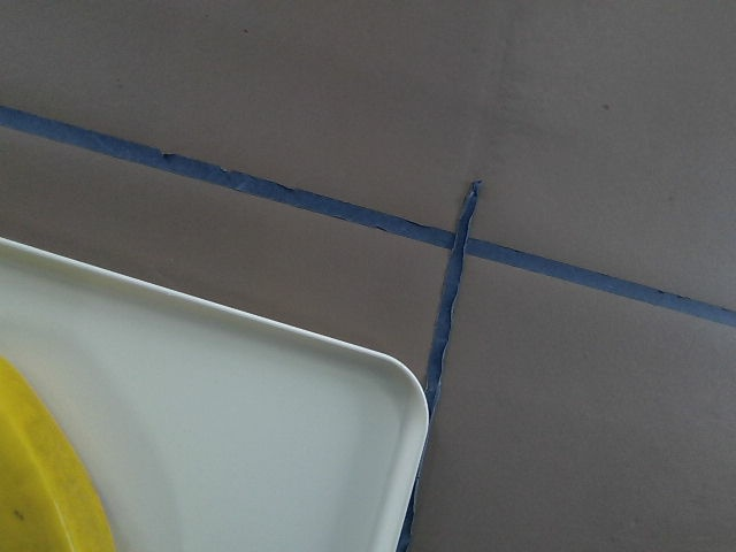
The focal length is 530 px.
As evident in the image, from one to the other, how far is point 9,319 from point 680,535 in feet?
1.28

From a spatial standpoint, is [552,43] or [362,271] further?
[552,43]

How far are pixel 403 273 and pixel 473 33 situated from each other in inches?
5.96

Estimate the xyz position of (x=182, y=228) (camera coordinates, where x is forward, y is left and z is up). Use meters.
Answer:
(0.272, 0.095, 0.026)

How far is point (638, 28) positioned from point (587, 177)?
0.366ft

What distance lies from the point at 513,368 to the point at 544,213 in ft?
0.31

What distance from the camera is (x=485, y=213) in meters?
0.31

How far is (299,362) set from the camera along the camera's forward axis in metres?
0.28

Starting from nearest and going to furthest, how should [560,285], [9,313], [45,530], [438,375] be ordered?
[45,530] < [9,313] < [438,375] < [560,285]

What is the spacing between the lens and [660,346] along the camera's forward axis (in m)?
0.33

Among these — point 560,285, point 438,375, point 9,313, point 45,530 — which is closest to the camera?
point 45,530

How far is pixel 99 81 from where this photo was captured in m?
0.27

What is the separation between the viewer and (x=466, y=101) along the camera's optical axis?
315 mm

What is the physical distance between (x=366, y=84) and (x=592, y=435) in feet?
0.80

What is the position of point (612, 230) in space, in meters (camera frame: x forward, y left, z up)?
(0.330, -0.150, 0.030)

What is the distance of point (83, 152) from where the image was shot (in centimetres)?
26.5

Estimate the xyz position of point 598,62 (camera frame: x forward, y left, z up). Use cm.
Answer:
(33.8, -14.6, 13.7)

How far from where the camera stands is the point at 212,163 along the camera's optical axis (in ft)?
0.92

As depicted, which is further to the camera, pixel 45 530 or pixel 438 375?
pixel 438 375

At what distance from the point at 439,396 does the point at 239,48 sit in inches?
8.57

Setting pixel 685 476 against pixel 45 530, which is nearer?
pixel 45 530

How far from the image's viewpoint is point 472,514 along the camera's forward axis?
294 millimetres

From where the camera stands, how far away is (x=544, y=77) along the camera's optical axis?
1.076ft
